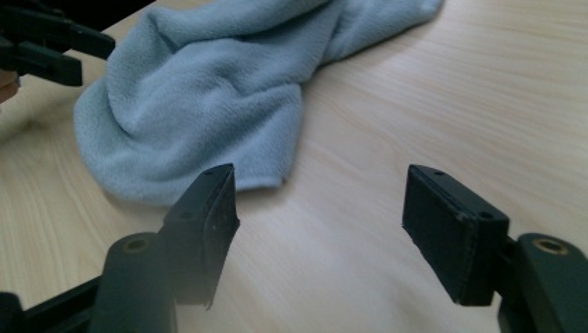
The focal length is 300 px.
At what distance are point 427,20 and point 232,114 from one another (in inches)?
7.72

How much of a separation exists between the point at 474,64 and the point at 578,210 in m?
0.123

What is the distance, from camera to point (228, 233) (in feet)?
0.302

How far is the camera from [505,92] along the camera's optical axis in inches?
7.73

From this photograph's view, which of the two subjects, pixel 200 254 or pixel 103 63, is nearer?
pixel 200 254

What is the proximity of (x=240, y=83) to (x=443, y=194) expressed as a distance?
18.4 centimetres

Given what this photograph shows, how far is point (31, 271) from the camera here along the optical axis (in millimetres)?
203

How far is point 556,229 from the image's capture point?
139 millimetres

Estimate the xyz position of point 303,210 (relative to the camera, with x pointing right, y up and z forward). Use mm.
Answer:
(6, -26, 180)

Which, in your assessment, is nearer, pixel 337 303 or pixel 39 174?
pixel 337 303

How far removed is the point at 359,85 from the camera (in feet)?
0.776

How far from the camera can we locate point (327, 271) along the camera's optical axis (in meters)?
0.153

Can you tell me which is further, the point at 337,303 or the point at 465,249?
the point at 337,303

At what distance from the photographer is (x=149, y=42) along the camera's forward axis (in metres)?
0.265

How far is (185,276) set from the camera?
0.234 feet

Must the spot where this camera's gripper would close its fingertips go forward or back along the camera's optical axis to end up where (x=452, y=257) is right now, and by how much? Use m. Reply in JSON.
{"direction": "back", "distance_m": 0.037}

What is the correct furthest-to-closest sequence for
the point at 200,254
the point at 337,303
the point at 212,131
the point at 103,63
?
the point at 103,63 → the point at 212,131 → the point at 337,303 → the point at 200,254

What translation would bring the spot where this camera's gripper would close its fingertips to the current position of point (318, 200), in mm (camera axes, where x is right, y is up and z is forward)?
(6, -14, 69)

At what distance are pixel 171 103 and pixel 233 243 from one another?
0.381ft

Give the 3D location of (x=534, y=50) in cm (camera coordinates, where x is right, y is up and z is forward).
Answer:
(17.2, 8.2, 21.3)

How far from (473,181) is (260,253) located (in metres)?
0.124

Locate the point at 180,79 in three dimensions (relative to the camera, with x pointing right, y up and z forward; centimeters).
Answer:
(-8.5, 6.5, 22.8)

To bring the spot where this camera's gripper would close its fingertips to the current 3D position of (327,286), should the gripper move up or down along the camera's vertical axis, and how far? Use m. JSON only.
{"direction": "down", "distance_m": 0.053}

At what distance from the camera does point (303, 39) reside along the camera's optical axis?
0.247 m

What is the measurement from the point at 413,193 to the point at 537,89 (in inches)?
6.43

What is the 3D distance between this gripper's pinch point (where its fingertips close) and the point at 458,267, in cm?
5.3

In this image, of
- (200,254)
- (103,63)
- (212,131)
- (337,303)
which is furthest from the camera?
(103,63)
